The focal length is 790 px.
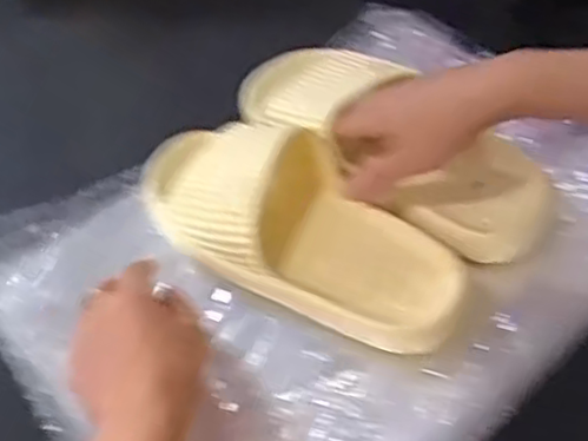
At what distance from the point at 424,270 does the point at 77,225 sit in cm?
25.0

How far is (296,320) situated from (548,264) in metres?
0.17

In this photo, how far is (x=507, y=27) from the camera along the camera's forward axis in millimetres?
636

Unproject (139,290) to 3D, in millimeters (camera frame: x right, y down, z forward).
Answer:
(-87, 40, 464)

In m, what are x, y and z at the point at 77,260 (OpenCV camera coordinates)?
(-0.149, 0.027, 0.567)

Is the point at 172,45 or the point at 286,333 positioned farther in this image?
the point at 172,45

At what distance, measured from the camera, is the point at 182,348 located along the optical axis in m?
0.43

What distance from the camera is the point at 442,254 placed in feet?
1.64

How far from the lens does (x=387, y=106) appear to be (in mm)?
497

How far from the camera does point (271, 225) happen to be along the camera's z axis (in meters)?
0.51

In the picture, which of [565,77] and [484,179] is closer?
[565,77]

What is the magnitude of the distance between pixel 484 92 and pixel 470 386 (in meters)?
0.17

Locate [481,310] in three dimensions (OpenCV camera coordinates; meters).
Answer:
(0.118, 0.057, 0.490)

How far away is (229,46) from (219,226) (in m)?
0.35

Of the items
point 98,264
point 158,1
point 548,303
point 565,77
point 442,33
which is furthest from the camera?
point 158,1

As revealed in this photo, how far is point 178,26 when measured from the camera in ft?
2.69

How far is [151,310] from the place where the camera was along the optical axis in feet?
1.47

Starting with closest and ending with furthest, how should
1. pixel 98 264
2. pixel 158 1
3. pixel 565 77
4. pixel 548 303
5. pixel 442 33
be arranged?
1. pixel 565 77
2. pixel 548 303
3. pixel 98 264
4. pixel 442 33
5. pixel 158 1

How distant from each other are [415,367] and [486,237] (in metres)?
0.10

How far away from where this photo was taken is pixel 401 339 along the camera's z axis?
1.549 feet

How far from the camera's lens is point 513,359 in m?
0.46

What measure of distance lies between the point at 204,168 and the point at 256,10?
294 millimetres

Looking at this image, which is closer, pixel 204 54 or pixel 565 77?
pixel 565 77
